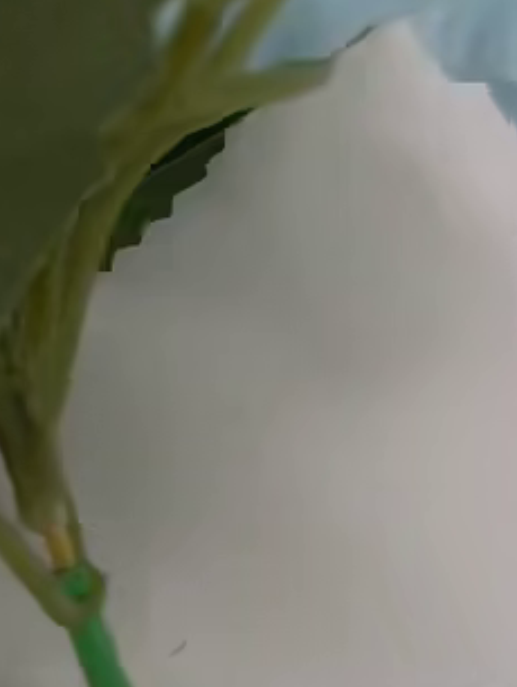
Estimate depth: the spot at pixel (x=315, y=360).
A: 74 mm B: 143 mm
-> B: 143 mm
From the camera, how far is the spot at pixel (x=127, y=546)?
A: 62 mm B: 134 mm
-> B: 134 mm
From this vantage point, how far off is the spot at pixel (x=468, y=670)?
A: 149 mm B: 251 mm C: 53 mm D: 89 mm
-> A: 149 mm
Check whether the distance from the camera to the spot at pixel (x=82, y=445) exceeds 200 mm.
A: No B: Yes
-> A: No
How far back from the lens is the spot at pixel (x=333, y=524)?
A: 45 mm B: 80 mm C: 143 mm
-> C: 143 mm
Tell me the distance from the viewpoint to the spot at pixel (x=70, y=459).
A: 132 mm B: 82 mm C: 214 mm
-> A: 132 mm
